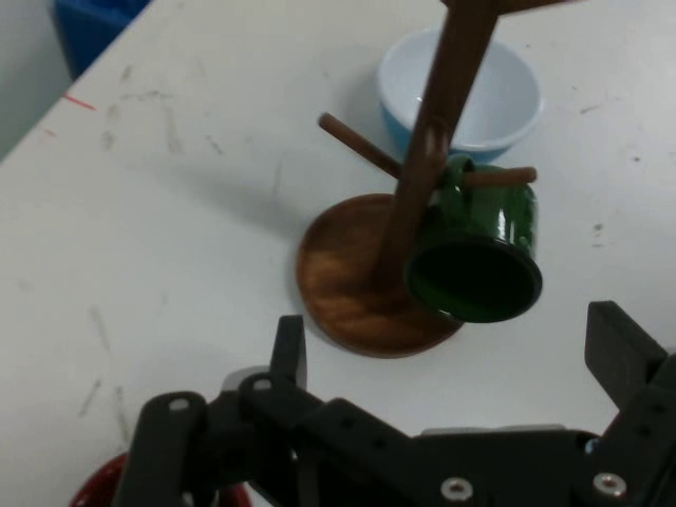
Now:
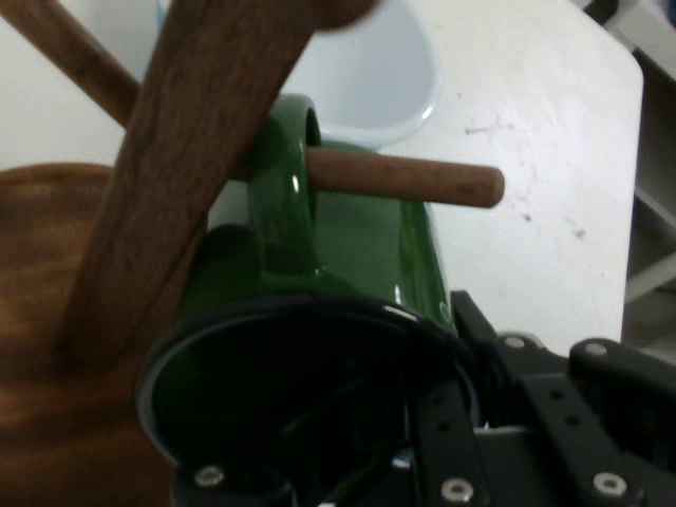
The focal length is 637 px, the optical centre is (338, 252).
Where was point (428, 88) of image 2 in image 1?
[534, 103]
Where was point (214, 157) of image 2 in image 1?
[426, 181]
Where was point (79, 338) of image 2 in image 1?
[381, 268]
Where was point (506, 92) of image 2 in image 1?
[611, 74]
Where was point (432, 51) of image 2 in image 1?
[534, 79]
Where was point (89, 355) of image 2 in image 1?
[386, 276]
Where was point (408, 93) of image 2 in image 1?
[523, 109]
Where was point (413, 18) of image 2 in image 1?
[519, 61]
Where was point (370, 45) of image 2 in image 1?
[497, 84]
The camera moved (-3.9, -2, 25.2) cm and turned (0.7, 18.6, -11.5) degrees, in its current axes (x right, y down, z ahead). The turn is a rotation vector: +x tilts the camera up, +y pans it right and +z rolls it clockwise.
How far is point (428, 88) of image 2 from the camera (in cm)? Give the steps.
Same point in image 1: (534, 103)
Lens distortion: small
Without the rotation = (534, 103) rotated by (-0.7, -18.6, 11.5) degrees = (346, 138)
Parallax in x = 346 − 428 = -82 px
Pixels from centre = 346 − 338 = 8 px
Depth = (focal length × move right − pixels from centre × move ahead) / parallax = (637 × (-3.9) − 8 × 25.2) / (-82) = (-2484.3 − 201.6) / (-82) = -2685.9 / (-82) = 32.8 cm
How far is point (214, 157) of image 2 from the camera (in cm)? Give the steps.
Same point in image 1: (426, 181)
Lens distortion: small
Without the rotation = (426, 181) rotated by (-0.7, -18.6, 11.5) degrees = (230, 187)
Parallax in y = 187 − 157 = 30 px
Pixels from centre = 187 − 252 = -65 px
Depth = (focal length × move down − pixels from centre × move ahead) / parallax = (637 × (-2) − (-65) × 25.2) / 30 = (-1274 − (-1638)) / 30 = 364 / 30 = 12.1 cm
